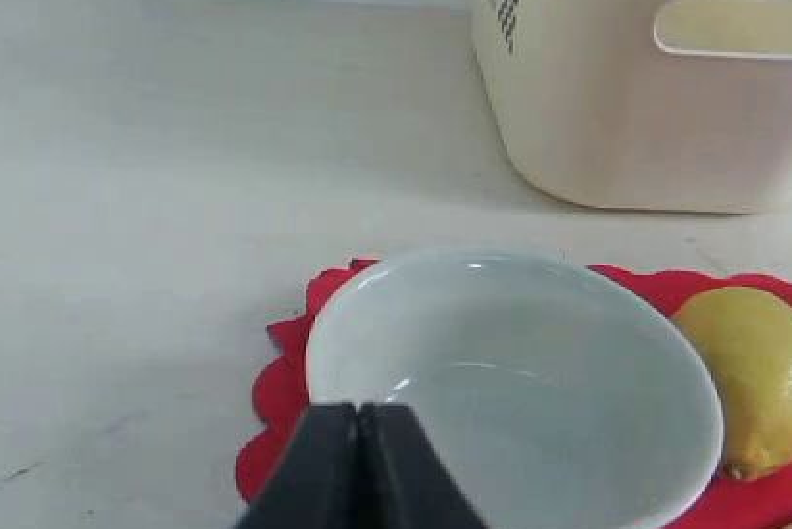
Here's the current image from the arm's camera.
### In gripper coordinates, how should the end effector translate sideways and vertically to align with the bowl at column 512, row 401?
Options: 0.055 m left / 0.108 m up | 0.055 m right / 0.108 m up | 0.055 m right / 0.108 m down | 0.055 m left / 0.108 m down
0.055 m right / 0.108 m down

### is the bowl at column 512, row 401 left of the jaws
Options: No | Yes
No

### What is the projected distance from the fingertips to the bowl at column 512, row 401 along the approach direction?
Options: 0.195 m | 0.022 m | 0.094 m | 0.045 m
0.195 m

